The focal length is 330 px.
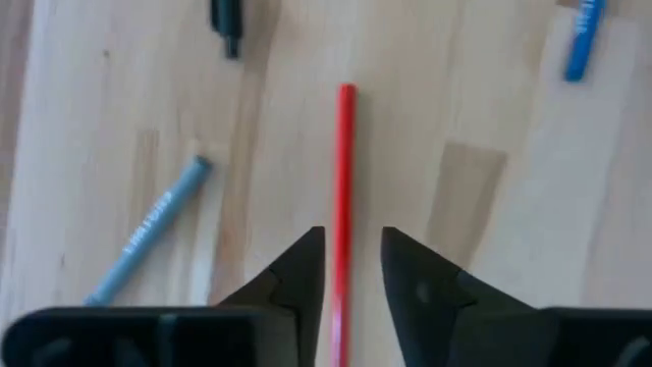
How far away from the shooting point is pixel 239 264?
0.147 meters

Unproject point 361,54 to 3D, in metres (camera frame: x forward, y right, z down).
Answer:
(0.145, 0.014, -0.058)

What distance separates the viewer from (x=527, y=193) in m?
0.154

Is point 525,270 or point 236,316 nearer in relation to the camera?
point 236,316

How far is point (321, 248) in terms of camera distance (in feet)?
0.293

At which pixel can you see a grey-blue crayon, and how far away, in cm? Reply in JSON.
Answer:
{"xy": [151, 229], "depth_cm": 13.7}

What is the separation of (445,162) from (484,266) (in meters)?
0.053

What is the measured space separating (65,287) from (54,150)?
0.060 meters

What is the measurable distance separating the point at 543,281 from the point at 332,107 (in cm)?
13.1

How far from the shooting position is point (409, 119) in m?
0.148

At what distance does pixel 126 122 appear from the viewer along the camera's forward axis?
5.51 inches

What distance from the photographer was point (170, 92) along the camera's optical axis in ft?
0.461

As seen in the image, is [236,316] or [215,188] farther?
[215,188]

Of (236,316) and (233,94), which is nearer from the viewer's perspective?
(236,316)

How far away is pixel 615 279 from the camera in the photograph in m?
0.160

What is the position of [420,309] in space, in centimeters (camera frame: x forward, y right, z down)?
(7.4, 2.1, 2.8)

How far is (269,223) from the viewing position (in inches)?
5.79

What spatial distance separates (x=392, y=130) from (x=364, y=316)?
86 mm

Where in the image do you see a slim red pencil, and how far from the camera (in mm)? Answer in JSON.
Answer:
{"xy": [343, 195], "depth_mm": 146}
